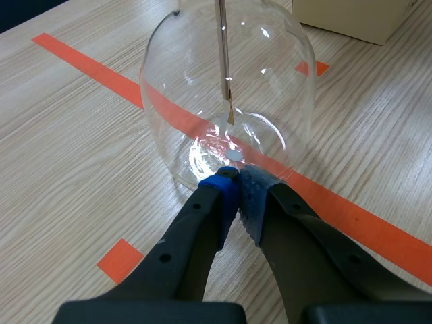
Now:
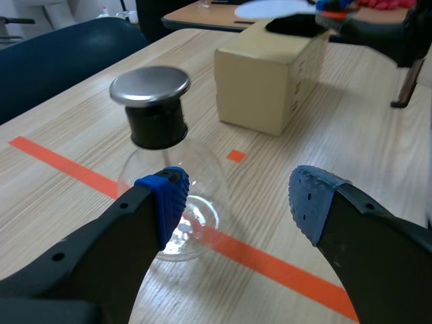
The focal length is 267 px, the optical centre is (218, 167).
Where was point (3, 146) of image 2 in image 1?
[26, 44]
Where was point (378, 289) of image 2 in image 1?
on the gripper
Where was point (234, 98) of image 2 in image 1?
out of view
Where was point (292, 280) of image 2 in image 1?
[400, 252]
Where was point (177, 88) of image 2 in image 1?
out of view
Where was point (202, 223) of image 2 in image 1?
[261, 152]
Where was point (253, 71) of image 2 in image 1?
out of view
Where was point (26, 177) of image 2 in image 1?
[45, 78]
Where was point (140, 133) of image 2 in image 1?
out of view
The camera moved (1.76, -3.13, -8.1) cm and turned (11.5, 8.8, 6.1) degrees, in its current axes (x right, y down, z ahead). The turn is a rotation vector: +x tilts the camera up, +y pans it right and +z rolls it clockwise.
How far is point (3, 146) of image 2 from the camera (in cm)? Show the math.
Same point in image 1: (26, 44)
Lens distortion: small
Corrected for the turn = (26, 44) rotated by (-11.5, -8.8, -6.1) degrees = (-39, 116)
Disparity in x = -39 - 3 = -42 px
Pixels from centre = -39 - 218 = -257 px
Depth = (focal length · move right - pixels from centre · move ahead) / disparity = (267 · 1.76 - (-257) · (-8.1)) / (-42) = (469.92 - 2081.7) / (-42) = -1611.78 / (-42) = 38.4 cm
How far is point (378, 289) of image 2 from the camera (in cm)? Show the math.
Same point in image 1: it moves with the camera, so can't triangulate
Depth by eye ≈ 8.6 cm
